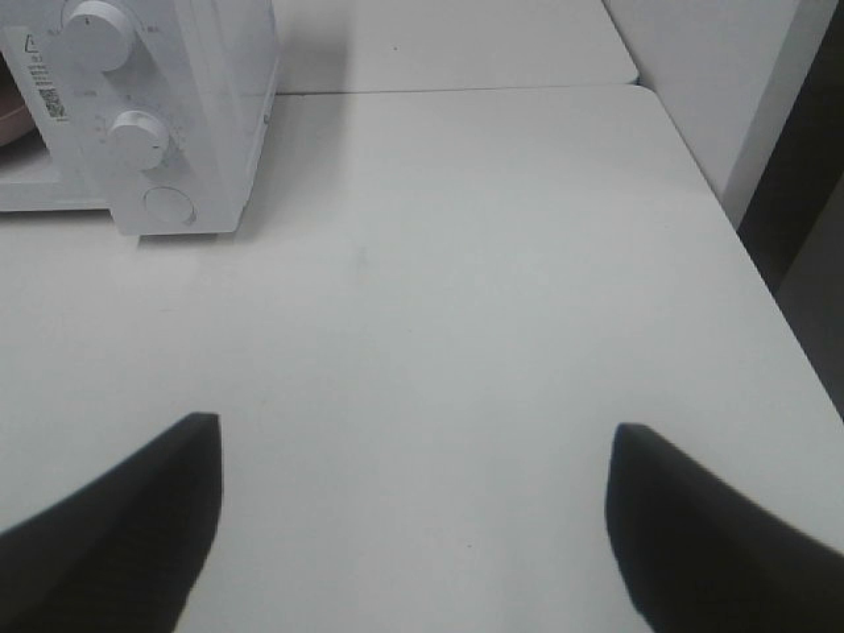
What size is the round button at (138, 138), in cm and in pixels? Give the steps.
Physical size ≈ 4.0 cm
Edge pixels: (125, 166), (151, 115)
Size in the image = √((151 − 125)² + (166 − 115)²) = 57 px
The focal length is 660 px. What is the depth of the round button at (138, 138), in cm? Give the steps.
Distance from the camera = focal length × physical size ÷ size in the image = 660 × 4.0 ÷ 57 = 46.3 cm
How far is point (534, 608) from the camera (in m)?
0.33
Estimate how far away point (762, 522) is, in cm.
8.9
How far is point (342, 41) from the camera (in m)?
0.77
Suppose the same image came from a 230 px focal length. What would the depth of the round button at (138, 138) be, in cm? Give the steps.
Distance from the camera = focal length × physical size ÷ size in the image = 230 × 4.0 ÷ 57 = 16.1 cm
